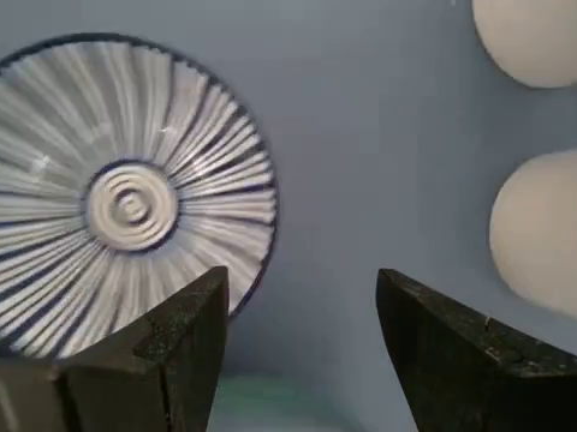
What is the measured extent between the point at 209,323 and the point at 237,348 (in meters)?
0.13

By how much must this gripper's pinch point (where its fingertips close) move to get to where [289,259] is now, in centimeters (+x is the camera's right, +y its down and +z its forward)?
(-0.5, 0.5, 10.3)

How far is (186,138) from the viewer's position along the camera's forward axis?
0.20 metres

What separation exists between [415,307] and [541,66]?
0.20 metres

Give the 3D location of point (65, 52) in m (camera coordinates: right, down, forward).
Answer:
(-0.109, -0.080, 0.183)

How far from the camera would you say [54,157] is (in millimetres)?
181

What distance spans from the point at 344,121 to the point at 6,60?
17.2cm

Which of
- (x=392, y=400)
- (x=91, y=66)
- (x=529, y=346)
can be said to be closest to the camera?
(x=529, y=346)

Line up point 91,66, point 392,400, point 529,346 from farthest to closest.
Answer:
1. point 392,400
2. point 91,66
3. point 529,346

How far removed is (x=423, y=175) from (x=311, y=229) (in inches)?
3.03

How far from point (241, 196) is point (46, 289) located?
0.10 meters

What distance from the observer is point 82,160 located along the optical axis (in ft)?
0.60

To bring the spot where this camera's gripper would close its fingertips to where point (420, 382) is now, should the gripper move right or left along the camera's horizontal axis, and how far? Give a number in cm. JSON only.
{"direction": "right", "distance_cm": 2.3}

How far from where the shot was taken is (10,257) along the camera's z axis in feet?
0.57

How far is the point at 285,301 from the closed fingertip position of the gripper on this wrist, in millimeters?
106

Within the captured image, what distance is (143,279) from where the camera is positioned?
7.53 inches

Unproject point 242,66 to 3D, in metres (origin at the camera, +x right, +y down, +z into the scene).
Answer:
(-0.025, -0.080, 0.206)

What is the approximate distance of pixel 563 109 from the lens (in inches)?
10.31

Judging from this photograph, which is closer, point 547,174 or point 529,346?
point 529,346

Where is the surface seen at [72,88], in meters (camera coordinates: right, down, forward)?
(-0.106, -0.063, 0.183)

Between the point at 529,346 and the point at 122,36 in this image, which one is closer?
the point at 529,346

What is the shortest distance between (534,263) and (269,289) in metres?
0.14

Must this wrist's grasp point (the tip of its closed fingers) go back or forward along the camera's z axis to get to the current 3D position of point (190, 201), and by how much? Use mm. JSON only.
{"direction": "forward", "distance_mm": 89}

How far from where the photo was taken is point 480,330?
0.07 meters

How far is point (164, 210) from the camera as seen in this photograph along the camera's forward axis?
0.19 meters

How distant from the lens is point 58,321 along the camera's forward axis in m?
0.18

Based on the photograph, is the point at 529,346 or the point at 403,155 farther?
the point at 403,155
